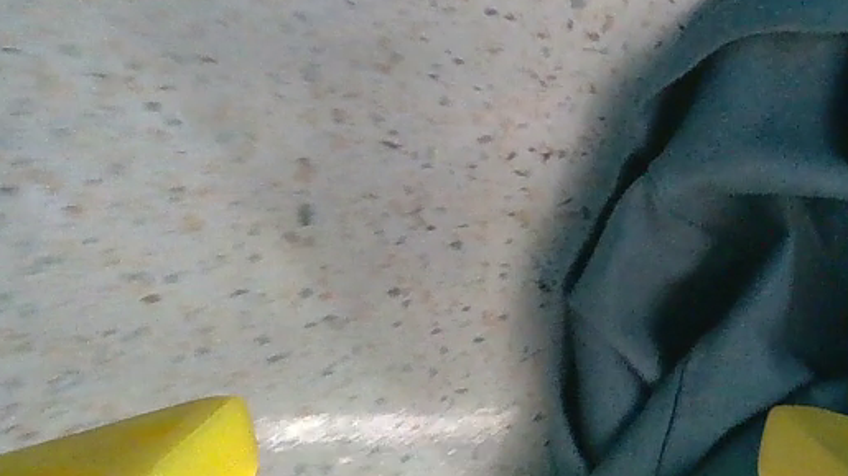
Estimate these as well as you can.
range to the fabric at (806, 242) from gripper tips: 11.1 cm
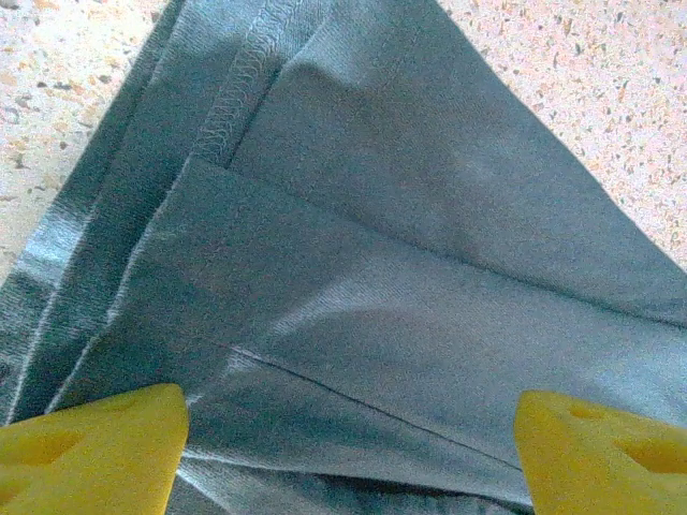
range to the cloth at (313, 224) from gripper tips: 4.9 cm
